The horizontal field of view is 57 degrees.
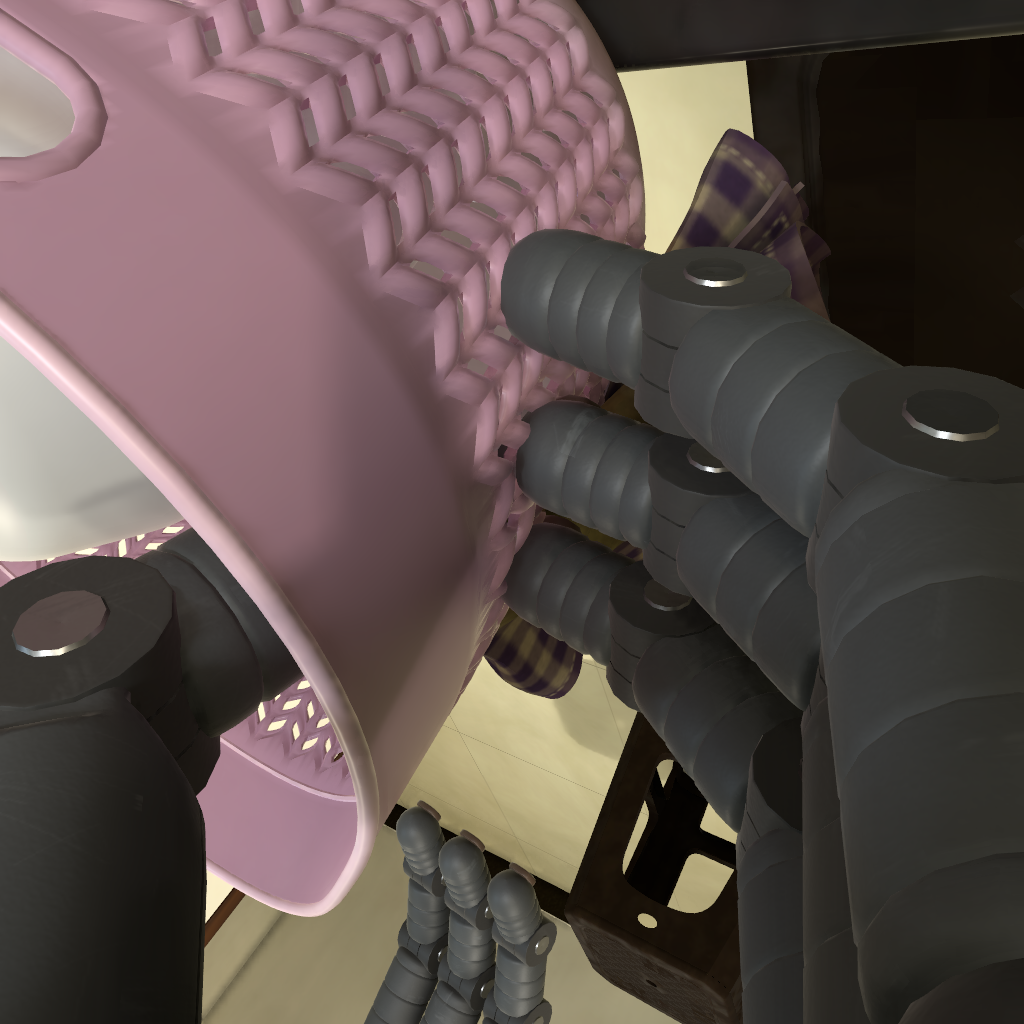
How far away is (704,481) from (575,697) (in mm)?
2049

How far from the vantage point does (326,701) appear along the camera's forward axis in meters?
0.10

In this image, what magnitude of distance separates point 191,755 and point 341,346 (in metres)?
0.04

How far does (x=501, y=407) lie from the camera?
0.392 feet

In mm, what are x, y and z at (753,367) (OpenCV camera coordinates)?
(23, -14, 89)

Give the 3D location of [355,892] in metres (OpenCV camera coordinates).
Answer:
(-0.562, 1.366, 3.410)

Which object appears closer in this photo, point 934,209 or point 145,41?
point 145,41

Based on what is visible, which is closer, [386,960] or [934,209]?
[934,209]

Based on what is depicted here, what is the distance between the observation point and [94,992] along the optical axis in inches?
2.53

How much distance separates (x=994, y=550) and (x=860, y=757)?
0.02 meters

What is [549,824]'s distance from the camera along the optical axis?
2.81m

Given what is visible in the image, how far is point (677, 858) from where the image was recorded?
6.375 ft

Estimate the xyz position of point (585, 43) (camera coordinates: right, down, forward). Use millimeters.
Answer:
(11, -69, 139)

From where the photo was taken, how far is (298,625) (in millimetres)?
90

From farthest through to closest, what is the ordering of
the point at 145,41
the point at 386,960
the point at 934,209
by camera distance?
the point at 386,960 → the point at 934,209 → the point at 145,41

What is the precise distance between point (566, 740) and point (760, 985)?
227.8 cm

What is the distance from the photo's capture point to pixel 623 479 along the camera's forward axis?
0.12m

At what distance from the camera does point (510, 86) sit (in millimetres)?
125

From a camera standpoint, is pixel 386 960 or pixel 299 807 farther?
pixel 386 960

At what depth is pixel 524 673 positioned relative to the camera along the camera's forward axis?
0.23 meters

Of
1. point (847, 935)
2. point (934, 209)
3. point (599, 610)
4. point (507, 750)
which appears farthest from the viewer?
point (507, 750)

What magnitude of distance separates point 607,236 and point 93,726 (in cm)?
9.9
